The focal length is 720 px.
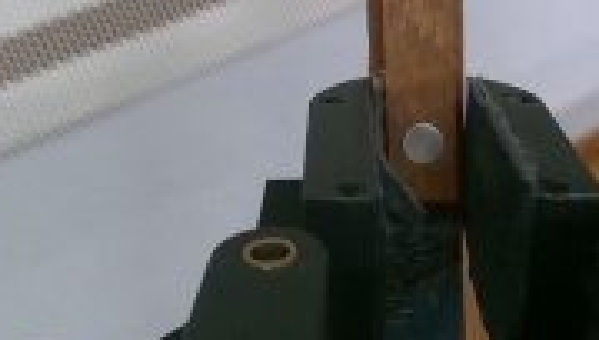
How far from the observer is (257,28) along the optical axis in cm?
18.1

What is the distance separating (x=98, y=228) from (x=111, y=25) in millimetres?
50

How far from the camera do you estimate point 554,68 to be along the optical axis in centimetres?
19.0

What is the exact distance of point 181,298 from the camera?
16.1cm

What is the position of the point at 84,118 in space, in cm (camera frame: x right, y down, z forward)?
(-4.9, -1.2, 16.9)

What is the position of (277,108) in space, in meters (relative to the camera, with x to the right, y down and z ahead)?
(-0.005, -0.015, 0.176)

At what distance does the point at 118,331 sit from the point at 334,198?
0.317 ft

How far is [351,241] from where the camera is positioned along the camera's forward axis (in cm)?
7.6

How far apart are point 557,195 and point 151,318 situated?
0.107 m

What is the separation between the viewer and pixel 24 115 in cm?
16.7

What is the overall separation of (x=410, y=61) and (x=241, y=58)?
0.085m

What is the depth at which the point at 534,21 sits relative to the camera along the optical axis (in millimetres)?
194

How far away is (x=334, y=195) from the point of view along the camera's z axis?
76 mm

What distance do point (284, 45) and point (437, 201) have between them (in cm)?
9.3

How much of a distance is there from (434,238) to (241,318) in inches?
1.60

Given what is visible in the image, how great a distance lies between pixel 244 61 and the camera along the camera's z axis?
0.178 m

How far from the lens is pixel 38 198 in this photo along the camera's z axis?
0.163 meters

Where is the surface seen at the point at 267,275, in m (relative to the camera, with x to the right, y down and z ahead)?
(-0.003, 0.010, 0.069)
